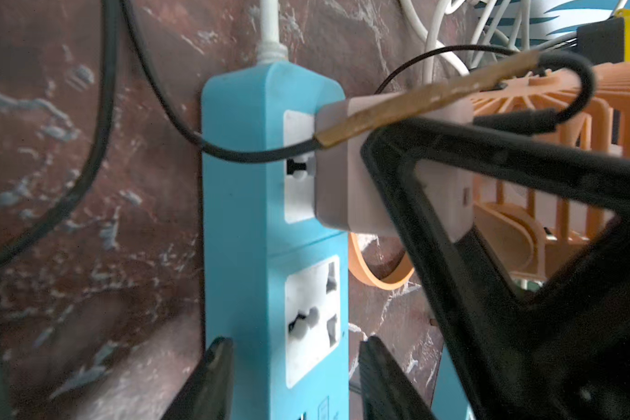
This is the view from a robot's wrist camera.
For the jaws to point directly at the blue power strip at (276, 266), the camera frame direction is up.
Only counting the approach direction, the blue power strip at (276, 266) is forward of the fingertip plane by 0.4 inches.
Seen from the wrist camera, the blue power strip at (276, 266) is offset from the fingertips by 0.2 inches left.
